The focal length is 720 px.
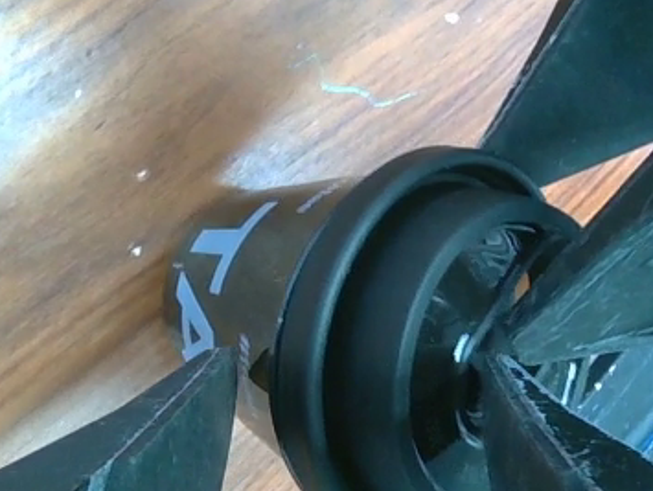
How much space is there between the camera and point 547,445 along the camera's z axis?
0.09m

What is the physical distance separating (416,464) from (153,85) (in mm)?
139

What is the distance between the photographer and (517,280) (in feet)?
0.47

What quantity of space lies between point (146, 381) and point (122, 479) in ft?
0.46

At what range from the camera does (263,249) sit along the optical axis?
0.16 meters

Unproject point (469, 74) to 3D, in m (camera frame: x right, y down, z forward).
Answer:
(0.058, -0.069, 0.287)

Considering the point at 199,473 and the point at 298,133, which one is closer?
the point at 199,473

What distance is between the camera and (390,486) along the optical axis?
5.20 inches

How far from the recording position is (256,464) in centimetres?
24.7

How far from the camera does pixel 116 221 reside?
213 mm

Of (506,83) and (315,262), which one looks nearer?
(315,262)

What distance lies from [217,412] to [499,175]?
0.255 feet

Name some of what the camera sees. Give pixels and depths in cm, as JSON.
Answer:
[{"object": "cup", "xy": [256, 263], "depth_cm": 16.0}]

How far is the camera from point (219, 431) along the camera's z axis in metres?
0.14

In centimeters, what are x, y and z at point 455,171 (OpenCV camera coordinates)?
(2.7, -1.5, 14.9)

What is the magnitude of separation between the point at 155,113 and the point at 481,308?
0.403ft

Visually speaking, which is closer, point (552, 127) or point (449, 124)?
point (552, 127)

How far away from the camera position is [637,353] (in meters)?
0.37
